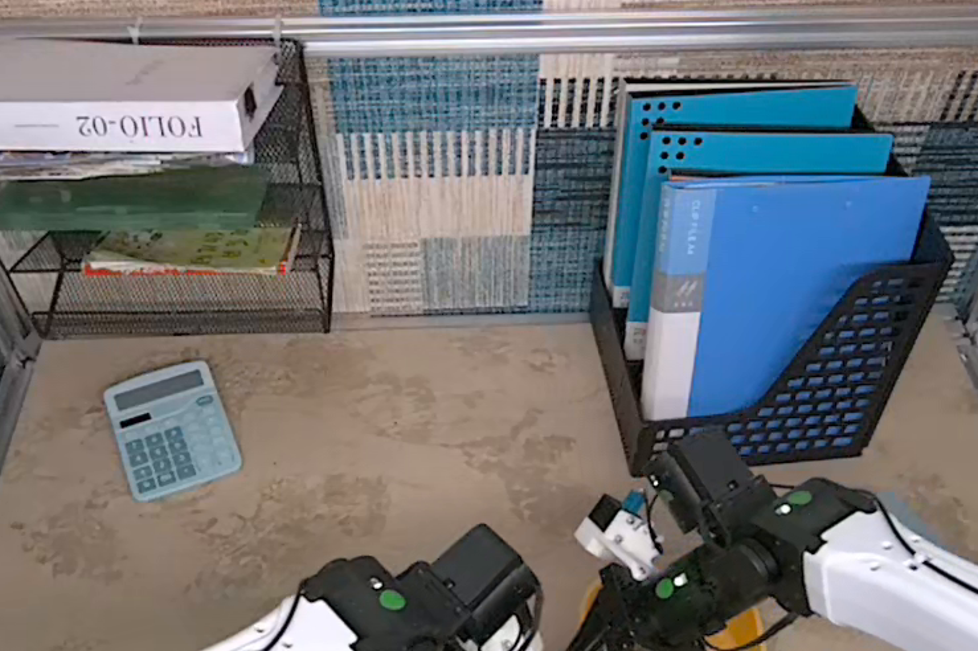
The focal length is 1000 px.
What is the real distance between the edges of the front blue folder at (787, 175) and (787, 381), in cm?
19.7
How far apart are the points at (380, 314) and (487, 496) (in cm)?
31.4
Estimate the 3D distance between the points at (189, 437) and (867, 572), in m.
0.748
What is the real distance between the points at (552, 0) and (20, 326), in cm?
74.2
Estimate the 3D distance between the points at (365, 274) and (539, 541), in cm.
40.2
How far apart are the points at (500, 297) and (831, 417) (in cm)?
42.3
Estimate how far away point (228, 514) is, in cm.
106.2
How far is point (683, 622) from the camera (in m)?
0.735
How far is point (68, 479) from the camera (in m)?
1.098
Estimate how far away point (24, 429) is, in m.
1.137
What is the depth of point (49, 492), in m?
1.089
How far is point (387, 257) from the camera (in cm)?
119.7
